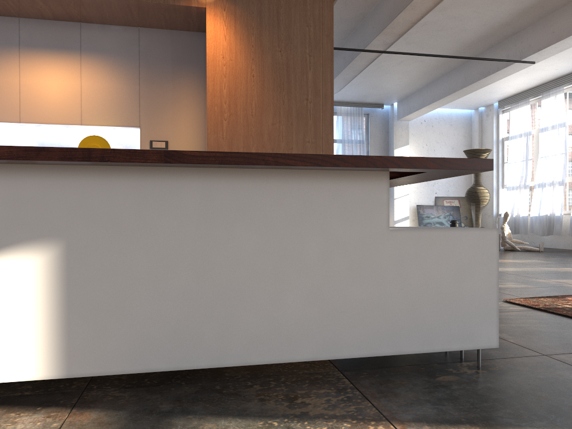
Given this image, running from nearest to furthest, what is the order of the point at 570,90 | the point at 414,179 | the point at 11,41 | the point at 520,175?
1. the point at 414,179
2. the point at 11,41
3. the point at 570,90
4. the point at 520,175

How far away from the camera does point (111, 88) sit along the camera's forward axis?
173 inches

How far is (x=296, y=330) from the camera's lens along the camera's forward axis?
6.77 ft

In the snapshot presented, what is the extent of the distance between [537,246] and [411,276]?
11.6m

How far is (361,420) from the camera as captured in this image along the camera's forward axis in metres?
1.73

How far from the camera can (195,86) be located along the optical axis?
455cm

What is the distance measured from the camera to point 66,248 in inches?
73.2

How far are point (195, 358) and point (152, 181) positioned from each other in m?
0.72

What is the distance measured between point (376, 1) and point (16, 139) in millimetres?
5353

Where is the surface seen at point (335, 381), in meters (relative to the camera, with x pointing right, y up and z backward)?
(0.12, -0.68, -2.15)

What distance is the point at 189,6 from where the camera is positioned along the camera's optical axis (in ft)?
13.2

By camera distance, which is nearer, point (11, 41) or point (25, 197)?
point (25, 197)

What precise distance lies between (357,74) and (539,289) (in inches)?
232

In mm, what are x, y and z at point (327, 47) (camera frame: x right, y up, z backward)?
(175, 1531, -4252)

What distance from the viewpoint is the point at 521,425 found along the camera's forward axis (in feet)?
5.51

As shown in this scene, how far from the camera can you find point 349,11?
305 inches

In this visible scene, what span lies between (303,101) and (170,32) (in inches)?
56.2

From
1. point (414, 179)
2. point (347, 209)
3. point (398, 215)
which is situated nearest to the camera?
point (347, 209)

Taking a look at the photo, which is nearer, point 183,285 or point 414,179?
point 183,285

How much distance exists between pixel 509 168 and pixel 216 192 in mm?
12774

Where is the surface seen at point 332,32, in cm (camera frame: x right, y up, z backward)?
(21, 167, -426)

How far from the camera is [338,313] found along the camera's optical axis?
210 cm

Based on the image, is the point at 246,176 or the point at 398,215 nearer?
the point at 246,176
